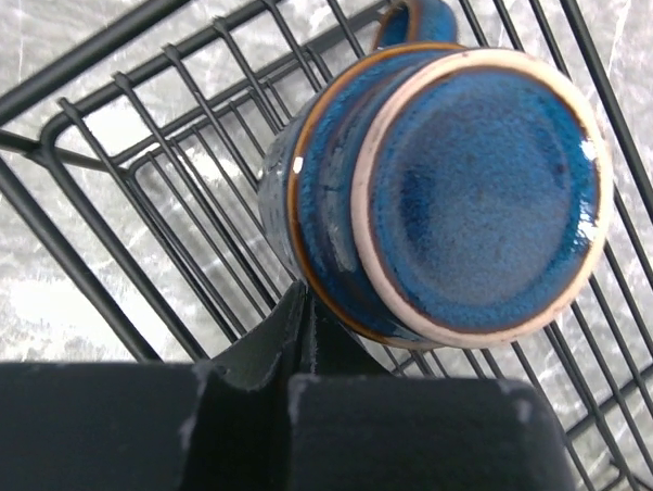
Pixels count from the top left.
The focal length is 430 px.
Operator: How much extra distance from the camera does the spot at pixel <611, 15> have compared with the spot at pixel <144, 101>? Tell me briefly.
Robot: Close to 69 mm.
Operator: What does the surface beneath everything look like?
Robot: Mottled grey and shiny
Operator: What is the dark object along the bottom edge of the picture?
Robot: The gripper's fingers
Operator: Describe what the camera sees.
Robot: A glazed blue mug with brown edging lies in a black wire rack, with its base facing the camera. The rack rests on a mottled grey surface. Dark gripper fingers show at the bottom of the view.
